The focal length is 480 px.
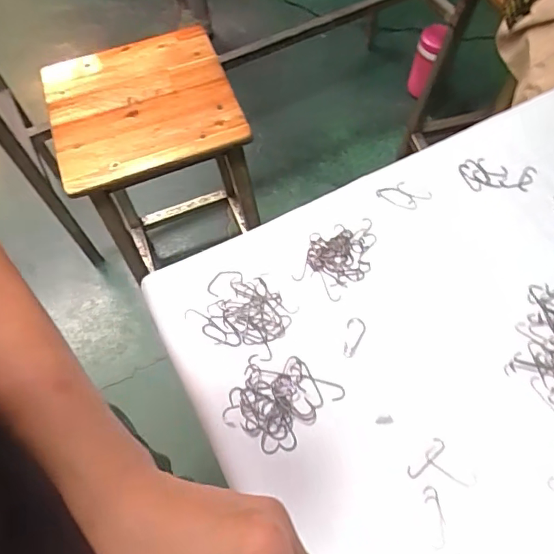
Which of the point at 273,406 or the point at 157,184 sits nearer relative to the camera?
the point at 273,406

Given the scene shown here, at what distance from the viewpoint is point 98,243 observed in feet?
4.177

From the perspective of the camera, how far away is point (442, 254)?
0.473 m

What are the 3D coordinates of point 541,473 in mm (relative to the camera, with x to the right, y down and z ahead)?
(211, 156, 383)

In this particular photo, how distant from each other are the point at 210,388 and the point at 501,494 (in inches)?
9.78

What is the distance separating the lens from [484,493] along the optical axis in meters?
0.376

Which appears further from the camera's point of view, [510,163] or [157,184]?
[157,184]

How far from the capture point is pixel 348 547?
36.3cm

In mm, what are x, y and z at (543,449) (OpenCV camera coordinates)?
(216, 140, 390)

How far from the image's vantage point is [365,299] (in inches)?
17.65

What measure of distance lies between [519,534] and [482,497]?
34 mm

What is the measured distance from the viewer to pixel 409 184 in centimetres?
51.0

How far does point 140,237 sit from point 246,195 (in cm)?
46.4

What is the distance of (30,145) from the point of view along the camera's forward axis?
1.186 meters

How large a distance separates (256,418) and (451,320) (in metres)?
0.197

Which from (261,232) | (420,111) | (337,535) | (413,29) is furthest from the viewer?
(413,29)

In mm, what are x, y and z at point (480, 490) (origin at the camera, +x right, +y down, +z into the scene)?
(160, 168, 377)

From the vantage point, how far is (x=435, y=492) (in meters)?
0.377

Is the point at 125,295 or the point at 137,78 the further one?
the point at 125,295

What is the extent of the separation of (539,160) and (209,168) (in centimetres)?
109.3

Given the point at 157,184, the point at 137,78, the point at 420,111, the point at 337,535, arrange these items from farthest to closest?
the point at 157,184 > the point at 420,111 > the point at 137,78 > the point at 337,535

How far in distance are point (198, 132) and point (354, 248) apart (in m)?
0.407

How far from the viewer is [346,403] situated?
40.8 cm
